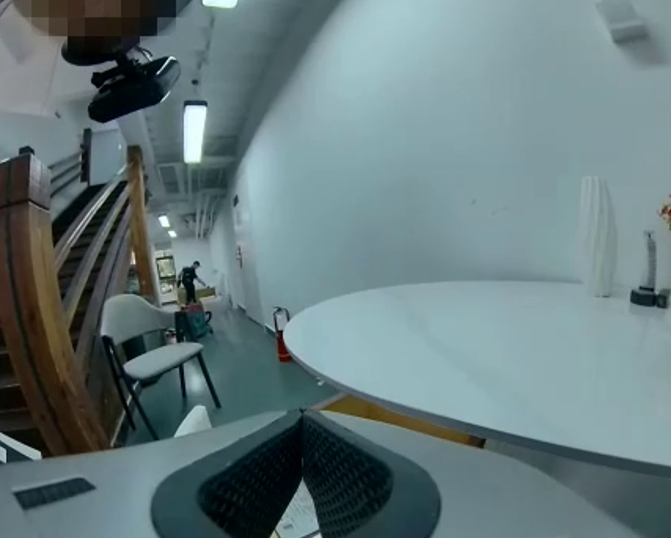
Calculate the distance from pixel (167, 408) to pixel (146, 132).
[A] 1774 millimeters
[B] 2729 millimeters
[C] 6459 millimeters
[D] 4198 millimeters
B
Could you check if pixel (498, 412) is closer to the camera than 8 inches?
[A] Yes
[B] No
A
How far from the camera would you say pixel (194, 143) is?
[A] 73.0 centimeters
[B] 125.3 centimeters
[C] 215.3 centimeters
C
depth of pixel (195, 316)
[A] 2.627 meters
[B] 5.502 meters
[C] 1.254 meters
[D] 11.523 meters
A
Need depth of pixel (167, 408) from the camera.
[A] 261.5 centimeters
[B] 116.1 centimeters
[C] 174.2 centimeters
B
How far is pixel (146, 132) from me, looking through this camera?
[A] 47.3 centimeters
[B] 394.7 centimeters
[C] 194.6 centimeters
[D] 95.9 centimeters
C
